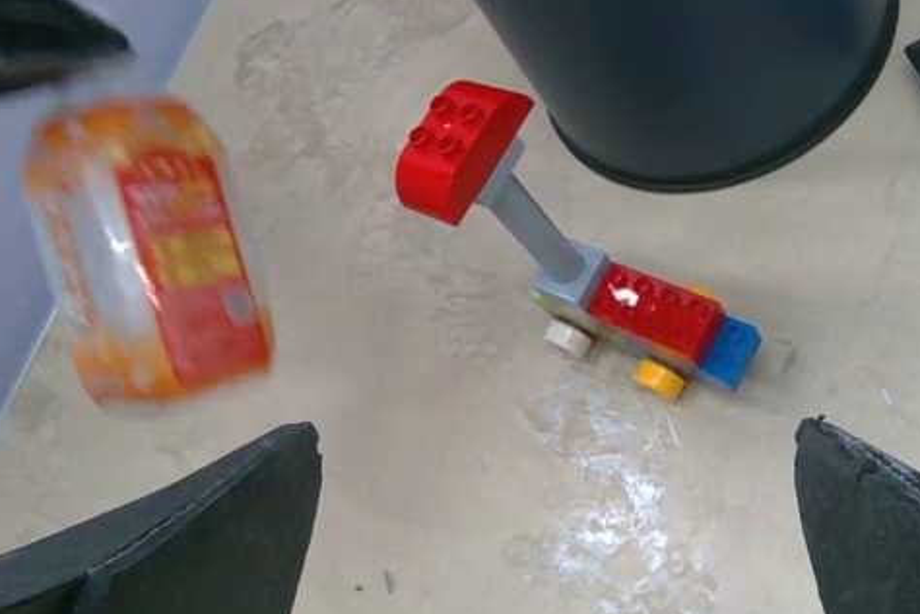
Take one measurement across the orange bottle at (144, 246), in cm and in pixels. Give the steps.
True span ≈ 14.5 cm
Edge pixels: (103, 97), (187, 398)
Span in the image = √((187 - 103)² + (398 - 97)²) = 313 px
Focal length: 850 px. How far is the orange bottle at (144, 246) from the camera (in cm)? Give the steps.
Depth = focal length · true span / span in the image = 850 · 14.5 / 313 = 39.4 cm
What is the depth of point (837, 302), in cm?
45.7
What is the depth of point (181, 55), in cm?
85.1
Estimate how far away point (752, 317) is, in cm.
47.5
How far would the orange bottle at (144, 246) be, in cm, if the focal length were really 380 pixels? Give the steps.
Depth = focal length · true span / span in the image = 380 · 14.5 / 313 = 17.6 cm
